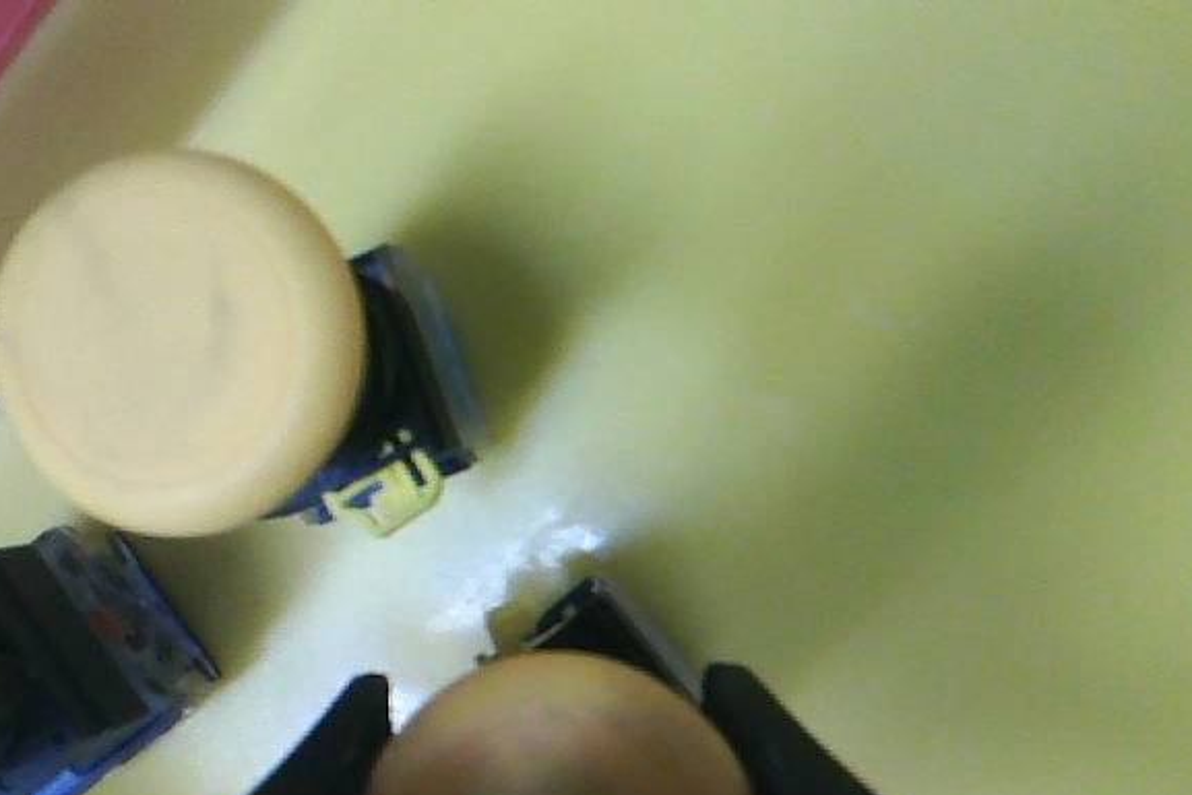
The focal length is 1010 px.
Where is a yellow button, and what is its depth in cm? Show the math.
Position in the image: (176, 341)
Edge pixels: (41, 206), (308, 473)
Apparent size = √((308 - 41)² + (473 - 206)²) = 378 px
Physical size ≈ 3.8 cm
Distance from the camera = focal length × physical size / apparent size = 1010 × 3.8 / 378 = 10.2 cm
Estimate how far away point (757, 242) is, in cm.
16.5
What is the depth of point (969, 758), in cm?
16.1
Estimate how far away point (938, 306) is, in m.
0.16
